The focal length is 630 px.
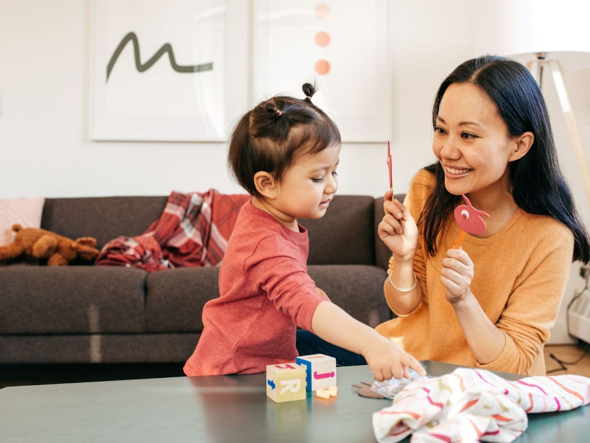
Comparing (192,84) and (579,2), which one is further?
(192,84)

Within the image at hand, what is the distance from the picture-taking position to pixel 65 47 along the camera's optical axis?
3.56 metres

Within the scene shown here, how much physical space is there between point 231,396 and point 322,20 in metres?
2.95

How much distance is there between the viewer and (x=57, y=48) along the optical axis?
11.7 feet

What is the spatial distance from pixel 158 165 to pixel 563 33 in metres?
2.17

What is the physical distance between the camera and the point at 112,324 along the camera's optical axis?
2531 millimetres

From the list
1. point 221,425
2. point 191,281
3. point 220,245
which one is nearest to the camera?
point 221,425

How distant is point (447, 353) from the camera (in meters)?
1.31

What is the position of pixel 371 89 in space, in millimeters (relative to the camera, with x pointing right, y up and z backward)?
(434, 743, -3528)

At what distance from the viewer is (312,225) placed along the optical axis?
125 inches

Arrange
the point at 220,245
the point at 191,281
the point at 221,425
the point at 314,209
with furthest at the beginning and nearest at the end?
the point at 220,245
the point at 191,281
the point at 314,209
the point at 221,425

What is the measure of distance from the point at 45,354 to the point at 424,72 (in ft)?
7.93

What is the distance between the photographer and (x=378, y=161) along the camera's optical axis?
357cm

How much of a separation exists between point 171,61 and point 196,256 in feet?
3.77

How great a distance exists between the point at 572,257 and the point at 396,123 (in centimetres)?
233

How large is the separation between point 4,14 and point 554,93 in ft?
10.0

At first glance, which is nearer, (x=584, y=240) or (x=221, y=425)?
(x=221, y=425)

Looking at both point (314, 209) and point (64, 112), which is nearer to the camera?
point (314, 209)

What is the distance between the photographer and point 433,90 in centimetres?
356

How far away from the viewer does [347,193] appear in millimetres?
3590

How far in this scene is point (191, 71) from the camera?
3.53 m

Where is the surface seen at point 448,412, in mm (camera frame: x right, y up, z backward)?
(180, -224, -729)

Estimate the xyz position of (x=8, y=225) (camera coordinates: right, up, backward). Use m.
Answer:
(-1.39, -0.02, -3.15)
